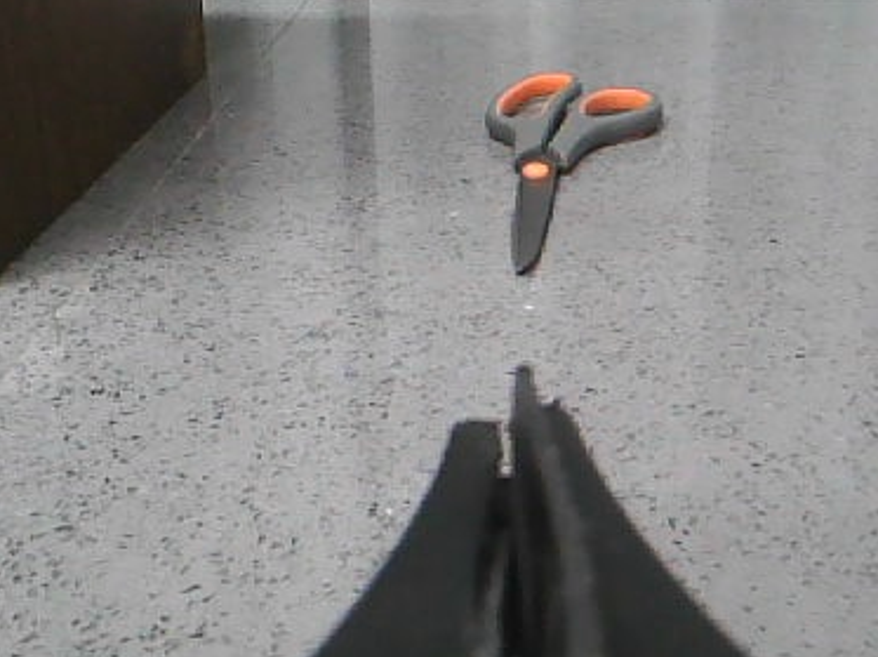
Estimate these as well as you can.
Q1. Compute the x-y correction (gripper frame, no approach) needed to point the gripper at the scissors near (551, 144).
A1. 1.8 centimeters right; 8.3 centimeters down.

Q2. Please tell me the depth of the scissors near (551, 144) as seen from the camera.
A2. 48.7 centimeters.

